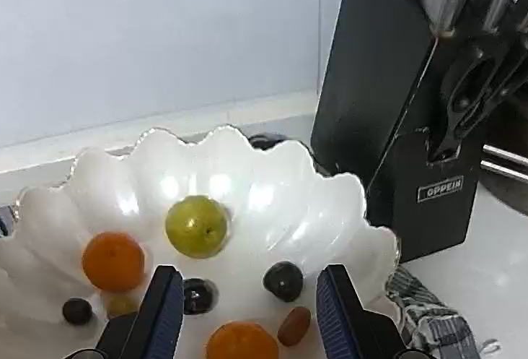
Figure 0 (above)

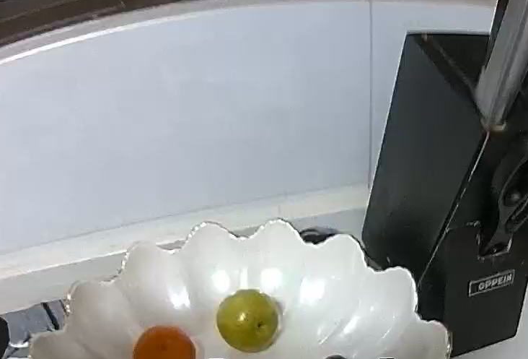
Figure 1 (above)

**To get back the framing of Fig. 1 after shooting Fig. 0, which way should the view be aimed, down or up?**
up

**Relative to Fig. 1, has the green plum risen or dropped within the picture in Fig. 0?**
risen

